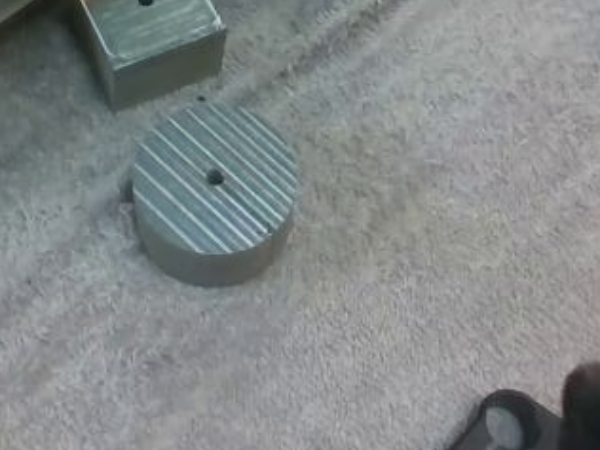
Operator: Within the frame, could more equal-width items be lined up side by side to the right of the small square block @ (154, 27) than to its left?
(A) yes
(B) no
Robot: A
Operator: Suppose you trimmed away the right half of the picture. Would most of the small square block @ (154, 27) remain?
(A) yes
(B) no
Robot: A
